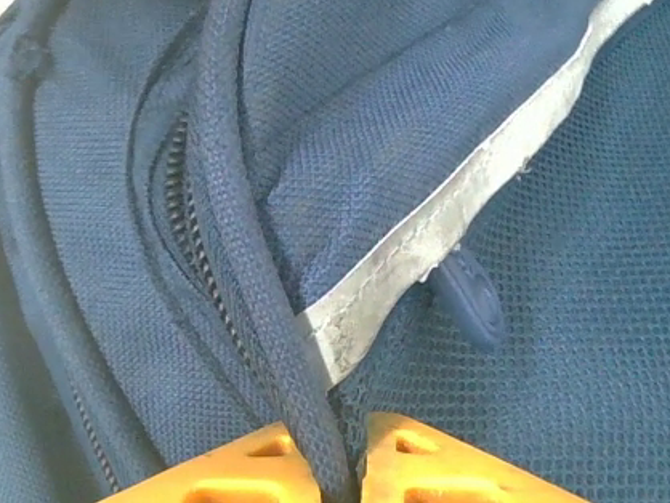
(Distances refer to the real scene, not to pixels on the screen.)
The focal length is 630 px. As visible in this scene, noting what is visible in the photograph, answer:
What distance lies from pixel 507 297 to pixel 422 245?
0.040 meters

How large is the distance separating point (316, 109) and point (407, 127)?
0.014 meters

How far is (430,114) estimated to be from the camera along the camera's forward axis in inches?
3.71

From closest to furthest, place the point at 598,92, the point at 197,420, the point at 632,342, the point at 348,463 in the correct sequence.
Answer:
1. the point at 348,463
2. the point at 197,420
3. the point at 632,342
4. the point at 598,92

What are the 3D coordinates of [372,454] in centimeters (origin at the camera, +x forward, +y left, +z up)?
(7.9, -0.5, -2.5)

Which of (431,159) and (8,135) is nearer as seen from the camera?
(431,159)

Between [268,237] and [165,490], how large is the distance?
1.20 inches

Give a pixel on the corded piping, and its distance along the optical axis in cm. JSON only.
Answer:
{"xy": [242, 209], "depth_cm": 7.2}

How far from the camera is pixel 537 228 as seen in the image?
0.130 meters

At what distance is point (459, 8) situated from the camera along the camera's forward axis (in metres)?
0.113

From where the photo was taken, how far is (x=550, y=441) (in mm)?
113

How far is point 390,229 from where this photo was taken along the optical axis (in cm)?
8.1

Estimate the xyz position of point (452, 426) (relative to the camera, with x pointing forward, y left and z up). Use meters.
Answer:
(0.109, -0.020, -0.030)

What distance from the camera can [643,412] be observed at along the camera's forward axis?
117mm

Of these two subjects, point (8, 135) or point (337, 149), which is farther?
point (8, 135)

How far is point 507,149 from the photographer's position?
0.108 metres

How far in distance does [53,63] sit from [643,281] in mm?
130

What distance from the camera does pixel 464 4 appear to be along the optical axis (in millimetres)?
114

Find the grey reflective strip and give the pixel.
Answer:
(475, 209)
